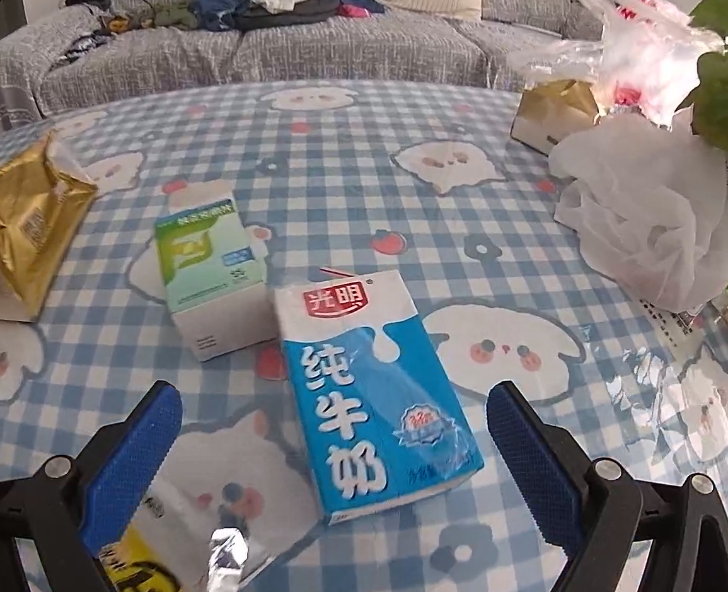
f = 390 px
From the viewpoint of this photo, the spot at (467, 502) is 16.3 centimetres away.
The actual distance between the spot at (59, 425) and the spot at (194, 456) is close to 8.7 centimetres.
Of the spot at (194, 456) and the spot at (513, 355), the lower depth value goes to the spot at (194, 456).
Between the spot at (507, 197) and the spot at (263, 294), the one that comes first in depth is the spot at (263, 294).
Between the spot at (59, 425) and the spot at (230, 82), the greater distance from the camera belongs to the spot at (230, 82).
The straight-line distance between the spot at (230, 82) and the spot at (507, 197) is 81.3 centimetres.
The direct distance between the spot at (263, 294) and the spot at (467, 502) works out to 14.1 centimetres.
